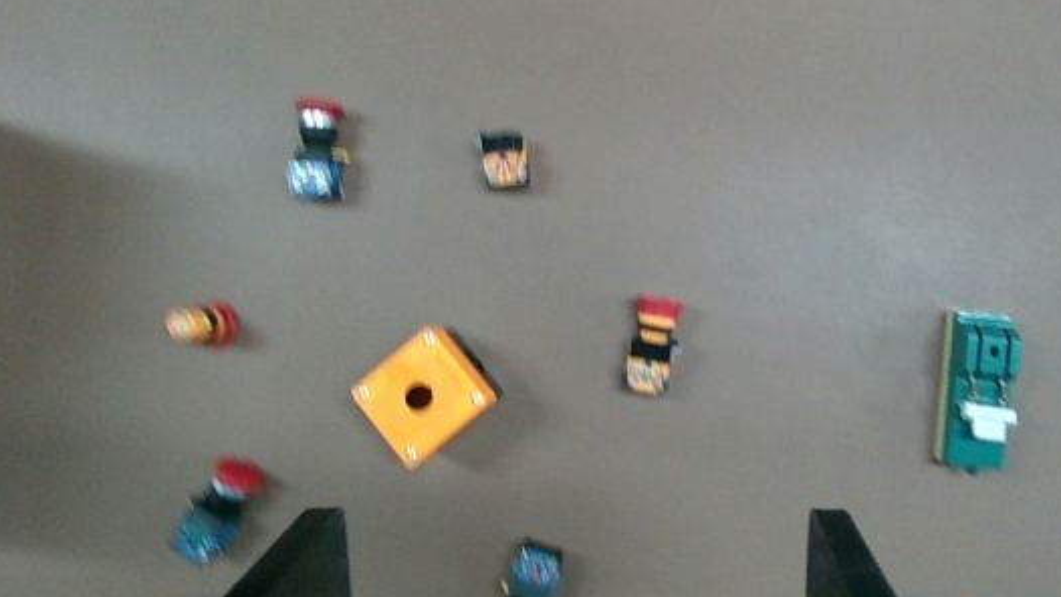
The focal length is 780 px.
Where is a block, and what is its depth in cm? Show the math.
Location: (428, 388)
Edge pixels: (392, 352), (456, 430)
Span in the image = √((456 − 392)² + (430 − 352)²) = 101 px
Physical span ≈ 7.6 cm
Distance = focal length × physical span ÷ span in the image = 780 × 7.6 ÷ 101 = 58.7 cm
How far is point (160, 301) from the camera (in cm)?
66.0
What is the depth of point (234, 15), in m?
0.68
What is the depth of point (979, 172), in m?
0.64
